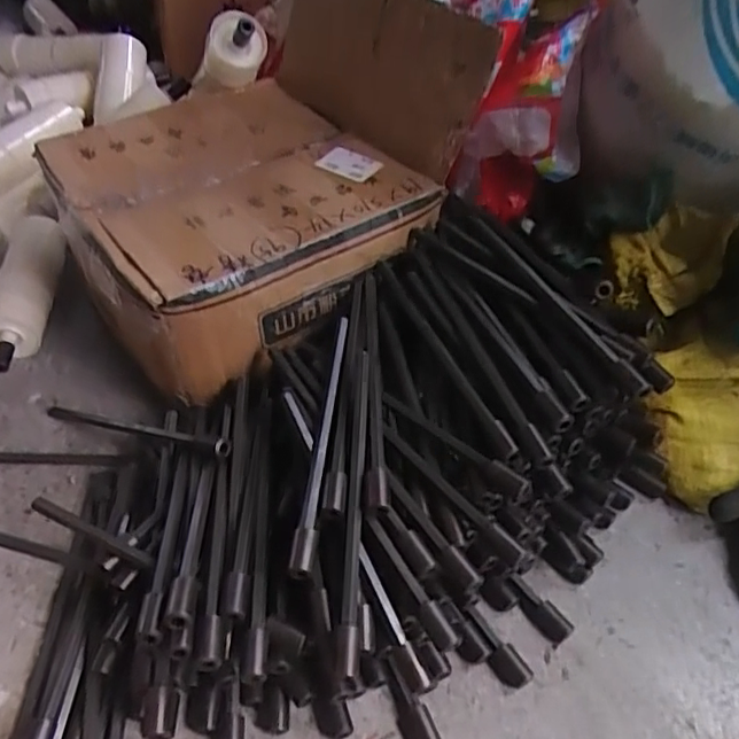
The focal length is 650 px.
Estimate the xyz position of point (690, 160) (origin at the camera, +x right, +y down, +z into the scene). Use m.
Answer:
(0.329, -0.215, 0.665)

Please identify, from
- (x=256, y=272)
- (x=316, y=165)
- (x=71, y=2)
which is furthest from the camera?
(x=71, y=2)

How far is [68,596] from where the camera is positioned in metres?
0.525

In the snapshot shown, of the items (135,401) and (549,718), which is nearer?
(549,718)

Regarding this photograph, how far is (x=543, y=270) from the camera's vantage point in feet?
2.061

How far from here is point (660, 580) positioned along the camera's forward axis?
57.1 cm

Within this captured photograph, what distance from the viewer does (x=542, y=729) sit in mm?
483

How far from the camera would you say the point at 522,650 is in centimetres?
52.6

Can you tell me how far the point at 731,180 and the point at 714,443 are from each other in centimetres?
28.0

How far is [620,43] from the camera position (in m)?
0.716

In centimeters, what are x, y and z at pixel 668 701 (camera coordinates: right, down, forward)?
(23.1, 25.6, 50.0)

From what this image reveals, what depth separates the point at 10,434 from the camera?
643 mm

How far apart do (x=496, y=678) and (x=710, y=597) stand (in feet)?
0.685

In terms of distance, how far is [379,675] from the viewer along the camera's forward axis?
0.491 metres

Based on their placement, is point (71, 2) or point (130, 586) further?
point (71, 2)

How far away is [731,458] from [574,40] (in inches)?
17.50

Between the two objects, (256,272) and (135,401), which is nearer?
(256,272)

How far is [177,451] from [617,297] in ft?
1.503

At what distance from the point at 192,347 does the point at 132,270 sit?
3.08 inches

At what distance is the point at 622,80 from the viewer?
0.731 m

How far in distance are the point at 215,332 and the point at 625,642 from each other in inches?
16.67

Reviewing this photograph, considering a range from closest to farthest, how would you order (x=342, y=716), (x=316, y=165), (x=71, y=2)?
(x=342, y=716) → (x=316, y=165) → (x=71, y=2)

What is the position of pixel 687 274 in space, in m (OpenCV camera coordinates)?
(0.328, -0.098, 0.668)
